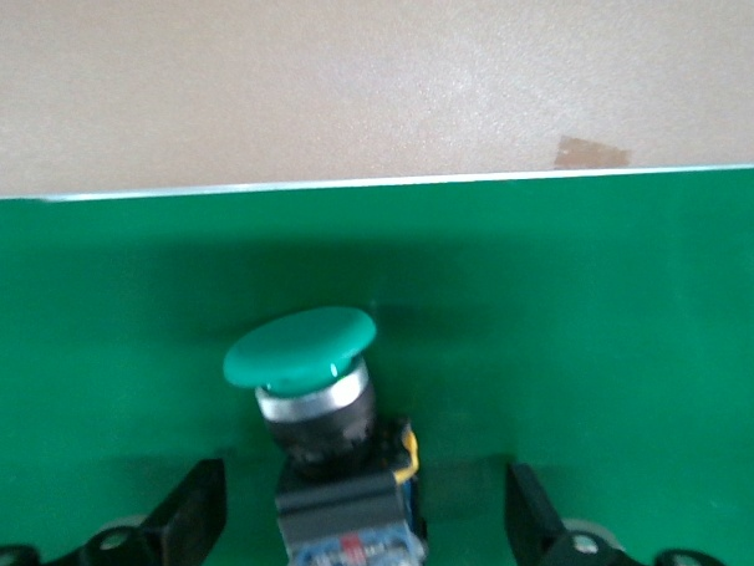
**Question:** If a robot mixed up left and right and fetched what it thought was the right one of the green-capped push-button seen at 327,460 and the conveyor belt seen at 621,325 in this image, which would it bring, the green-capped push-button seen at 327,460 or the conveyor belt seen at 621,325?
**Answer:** The green-capped push-button

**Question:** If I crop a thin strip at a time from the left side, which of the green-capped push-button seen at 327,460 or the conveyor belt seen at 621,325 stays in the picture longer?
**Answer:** The conveyor belt

